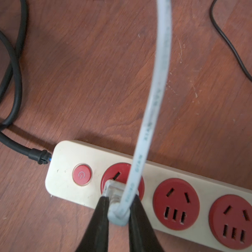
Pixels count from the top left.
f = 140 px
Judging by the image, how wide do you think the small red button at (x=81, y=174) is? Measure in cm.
1.6 cm.
